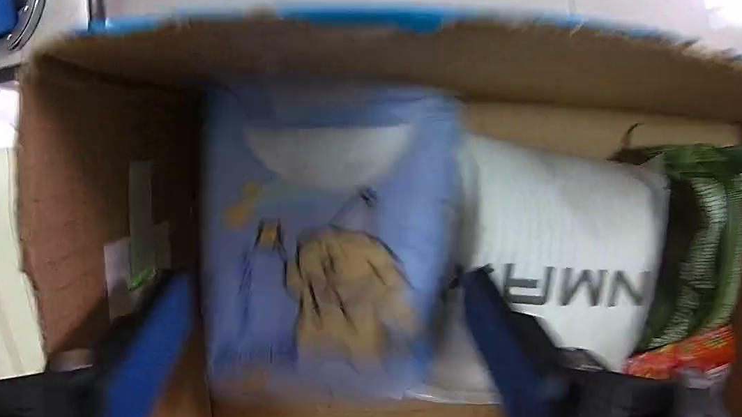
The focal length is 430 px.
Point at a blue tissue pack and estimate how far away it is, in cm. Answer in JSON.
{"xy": [332, 234], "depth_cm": 13.6}
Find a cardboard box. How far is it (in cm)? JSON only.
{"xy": [461, 46], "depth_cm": 7.5}
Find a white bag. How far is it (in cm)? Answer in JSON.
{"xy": [558, 241], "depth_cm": 11.9}
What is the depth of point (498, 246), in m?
0.122
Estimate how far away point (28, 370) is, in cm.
20.8
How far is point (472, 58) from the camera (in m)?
0.084
